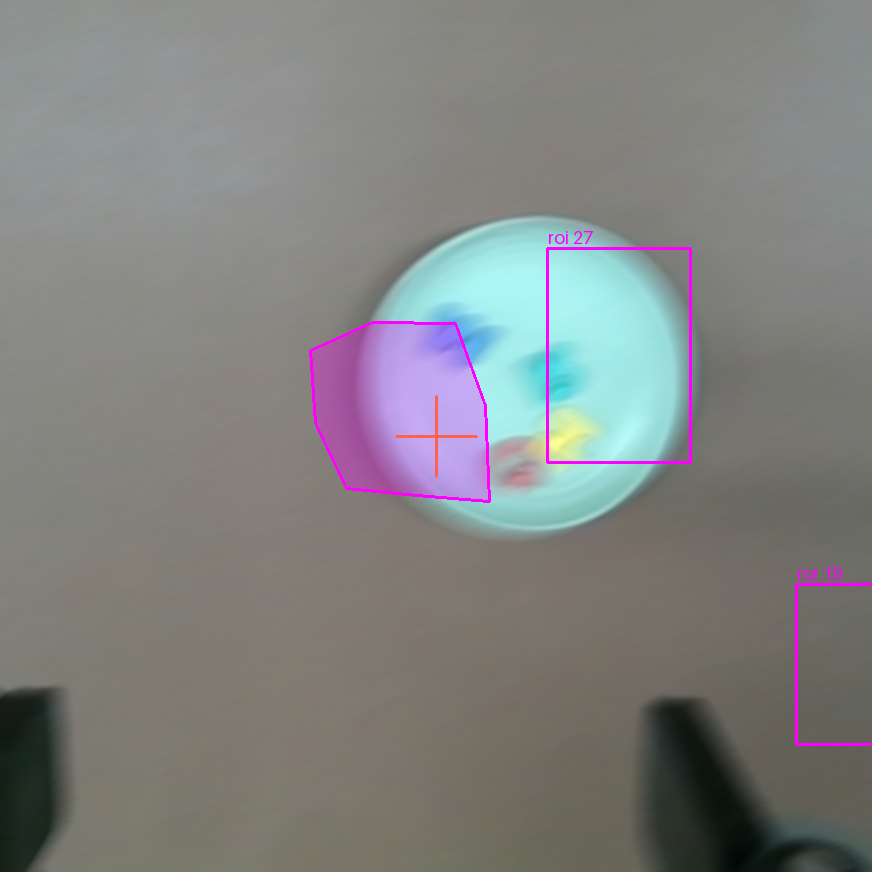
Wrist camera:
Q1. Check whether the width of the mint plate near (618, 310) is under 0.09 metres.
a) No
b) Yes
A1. a)

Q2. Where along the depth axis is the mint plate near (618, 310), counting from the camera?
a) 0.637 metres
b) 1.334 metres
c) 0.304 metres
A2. a)

